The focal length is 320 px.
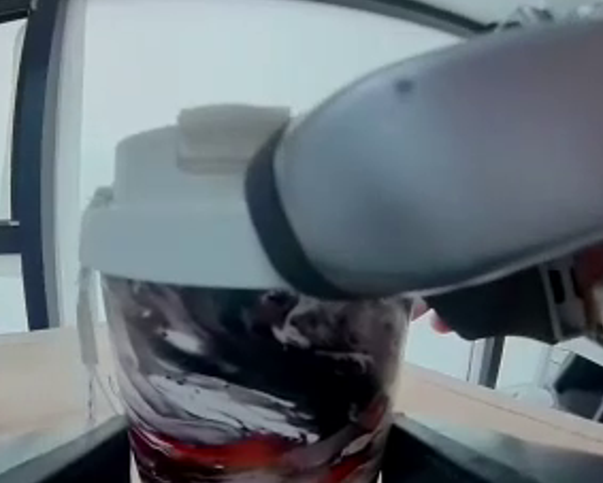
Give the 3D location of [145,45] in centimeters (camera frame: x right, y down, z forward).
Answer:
(-48.3, -65.2, 88.9)

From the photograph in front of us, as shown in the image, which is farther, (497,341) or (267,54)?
(497,341)

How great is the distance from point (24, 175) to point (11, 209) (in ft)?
0.381

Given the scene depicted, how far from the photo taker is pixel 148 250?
59 mm

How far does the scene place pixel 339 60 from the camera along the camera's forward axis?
106.3 cm

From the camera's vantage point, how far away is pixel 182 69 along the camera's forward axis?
0.925 metres

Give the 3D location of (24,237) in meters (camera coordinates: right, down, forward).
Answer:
(-0.793, -0.025, 0.727)

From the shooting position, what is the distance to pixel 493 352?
3.959 feet

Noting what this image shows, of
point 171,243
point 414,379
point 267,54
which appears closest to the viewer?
point 171,243

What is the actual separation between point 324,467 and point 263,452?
0.017 metres

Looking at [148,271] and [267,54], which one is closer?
[148,271]

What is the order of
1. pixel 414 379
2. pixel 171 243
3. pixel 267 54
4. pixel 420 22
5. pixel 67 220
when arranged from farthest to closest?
pixel 420 22, pixel 267 54, pixel 67 220, pixel 414 379, pixel 171 243

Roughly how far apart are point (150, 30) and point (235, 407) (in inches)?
47.35

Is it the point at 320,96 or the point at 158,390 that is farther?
the point at 320,96

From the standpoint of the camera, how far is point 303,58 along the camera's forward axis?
3.374 feet

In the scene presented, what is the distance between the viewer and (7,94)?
74.5cm

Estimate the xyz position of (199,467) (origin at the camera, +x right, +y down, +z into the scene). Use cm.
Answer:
(-2.4, 5.6, 6.6)

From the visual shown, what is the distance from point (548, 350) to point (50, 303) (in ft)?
4.824

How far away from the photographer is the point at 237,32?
96.5 cm

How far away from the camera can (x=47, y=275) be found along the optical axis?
0.771m

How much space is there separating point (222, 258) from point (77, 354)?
1.413 ft

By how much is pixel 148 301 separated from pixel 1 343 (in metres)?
0.512

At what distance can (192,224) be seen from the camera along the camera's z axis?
0.188 feet
